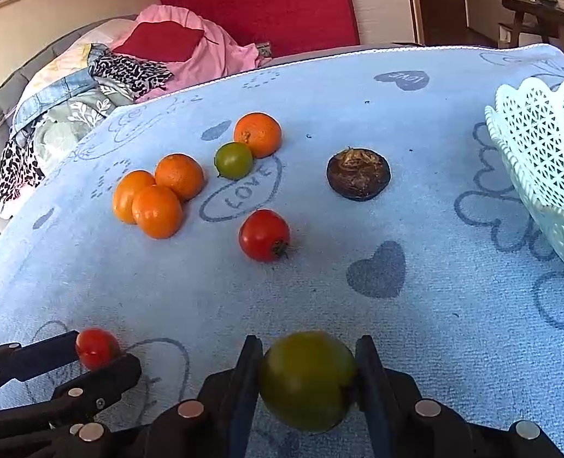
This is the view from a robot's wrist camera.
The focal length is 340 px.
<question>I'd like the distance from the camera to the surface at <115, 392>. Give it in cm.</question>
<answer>13.2 centimetres</answer>
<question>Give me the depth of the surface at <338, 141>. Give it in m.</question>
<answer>0.268 metres</answer>
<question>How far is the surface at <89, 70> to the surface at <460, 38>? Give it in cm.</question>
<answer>425.1 centimetres</answer>
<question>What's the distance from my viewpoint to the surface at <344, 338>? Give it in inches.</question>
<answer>5.7 inches</answer>
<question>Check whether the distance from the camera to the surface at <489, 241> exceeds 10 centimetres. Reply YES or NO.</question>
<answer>YES</answer>
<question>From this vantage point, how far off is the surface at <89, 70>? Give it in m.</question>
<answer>1.037 metres</answer>
